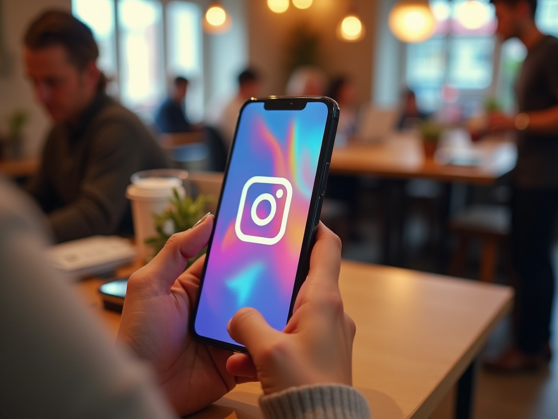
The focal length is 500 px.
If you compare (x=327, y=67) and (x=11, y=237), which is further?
(x=327, y=67)

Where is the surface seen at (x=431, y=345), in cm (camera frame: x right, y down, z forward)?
(25, 22, 80)

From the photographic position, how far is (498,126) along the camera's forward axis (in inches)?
86.1

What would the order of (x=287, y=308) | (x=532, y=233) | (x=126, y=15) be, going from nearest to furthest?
(x=287, y=308)
(x=532, y=233)
(x=126, y=15)

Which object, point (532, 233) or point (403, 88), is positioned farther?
point (403, 88)

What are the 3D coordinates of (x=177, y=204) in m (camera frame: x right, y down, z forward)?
(-0.18, -0.01, 0.89)

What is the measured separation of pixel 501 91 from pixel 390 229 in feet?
14.0

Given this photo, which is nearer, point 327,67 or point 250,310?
point 250,310

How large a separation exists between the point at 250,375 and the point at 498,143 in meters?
3.88

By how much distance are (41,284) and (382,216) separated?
318cm

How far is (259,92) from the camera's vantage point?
16.3 ft

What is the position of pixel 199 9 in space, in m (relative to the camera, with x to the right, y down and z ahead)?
(-1.08, -2.69, 6.72)

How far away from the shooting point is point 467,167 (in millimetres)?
2557

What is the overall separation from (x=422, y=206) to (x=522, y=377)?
2.24 meters

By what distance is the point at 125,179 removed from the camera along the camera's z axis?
4.61ft

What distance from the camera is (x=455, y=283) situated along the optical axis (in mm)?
1094

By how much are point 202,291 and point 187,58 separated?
6620 millimetres

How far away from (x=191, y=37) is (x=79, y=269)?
632 cm

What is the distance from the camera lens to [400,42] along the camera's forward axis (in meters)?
7.22

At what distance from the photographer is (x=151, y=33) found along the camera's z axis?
6.26 m

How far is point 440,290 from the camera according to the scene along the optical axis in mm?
1053

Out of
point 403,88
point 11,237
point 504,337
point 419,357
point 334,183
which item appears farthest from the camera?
point 403,88

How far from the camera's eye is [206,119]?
17.0 feet
